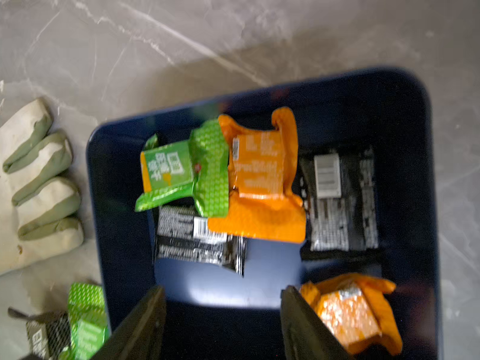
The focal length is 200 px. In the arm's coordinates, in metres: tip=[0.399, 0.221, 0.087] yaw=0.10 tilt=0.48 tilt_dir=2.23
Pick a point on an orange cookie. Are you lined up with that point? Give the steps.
Orange cookie: at (352, 311)
Going straight down, the gripper lands at: (240, 244)
Offset right in the image ~ 0.076 m
Offset up in the image ~ -0.031 m
Image right, in the arm's axes = (cos(yaw), sin(yaw)) = (cos(0.10), sin(0.10)) = (0.995, 0.100)
Image up, in the arm's axes = (-sin(yaw), cos(yaw)) = (-0.100, 0.995)
Move = offset right * image right + offset up * image up = 0.076 * (0.995, 0.100) + (-0.031) * (-0.100, 0.995) = (0.079, -0.023) m
Target = tip + move = (0.399, 0.221) + (0.079, -0.023) = (0.478, 0.198) m
Distance to move = sqrt(0.079**2 + (-0.023)**2) = 0.082 m
Lined up (within 0.02 m)? 0.082 >= 0.02, so no
